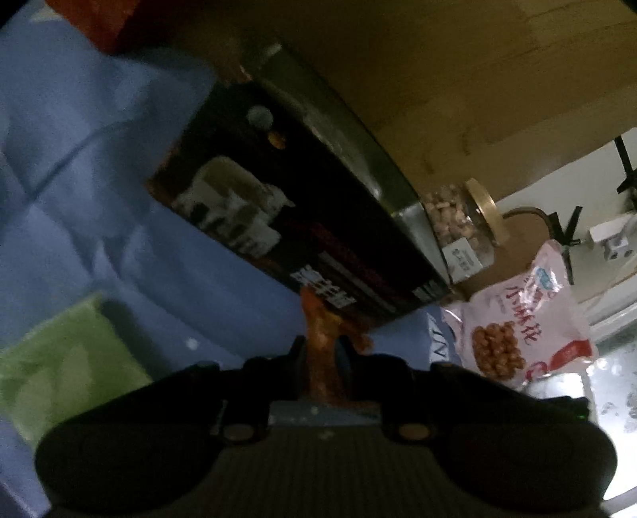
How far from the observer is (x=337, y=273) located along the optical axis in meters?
0.181

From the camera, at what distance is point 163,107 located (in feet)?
0.499

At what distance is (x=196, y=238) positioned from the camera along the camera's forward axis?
146 millimetres

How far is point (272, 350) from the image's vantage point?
0.511 feet

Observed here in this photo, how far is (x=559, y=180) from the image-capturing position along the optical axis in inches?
12.13

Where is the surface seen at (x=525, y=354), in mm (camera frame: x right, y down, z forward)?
(312, 129, 372)

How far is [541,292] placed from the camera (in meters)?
0.359

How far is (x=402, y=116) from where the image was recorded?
0.942ft

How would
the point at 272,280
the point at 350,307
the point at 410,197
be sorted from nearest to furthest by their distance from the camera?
the point at 272,280, the point at 350,307, the point at 410,197

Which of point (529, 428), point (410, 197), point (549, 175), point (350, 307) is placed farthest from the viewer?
point (549, 175)

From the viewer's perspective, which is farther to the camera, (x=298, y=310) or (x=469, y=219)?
(x=469, y=219)

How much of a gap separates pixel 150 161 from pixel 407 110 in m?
0.264

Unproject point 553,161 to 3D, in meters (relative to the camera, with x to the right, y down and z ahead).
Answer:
(0.305, -0.148, 0.288)

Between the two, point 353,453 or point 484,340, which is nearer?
point 353,453

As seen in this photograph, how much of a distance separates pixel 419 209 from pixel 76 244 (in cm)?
27.4

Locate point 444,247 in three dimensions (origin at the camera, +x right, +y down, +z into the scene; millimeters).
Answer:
(125, -26, 294)

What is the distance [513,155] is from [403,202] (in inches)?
7.11

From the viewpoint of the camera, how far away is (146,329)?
10.4 cm

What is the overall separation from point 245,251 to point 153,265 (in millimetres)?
57

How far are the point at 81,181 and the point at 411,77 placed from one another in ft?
0.988

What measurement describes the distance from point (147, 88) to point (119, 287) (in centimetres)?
14.3

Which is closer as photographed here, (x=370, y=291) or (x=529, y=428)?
(x=529, y=428)

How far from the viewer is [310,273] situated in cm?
18.0
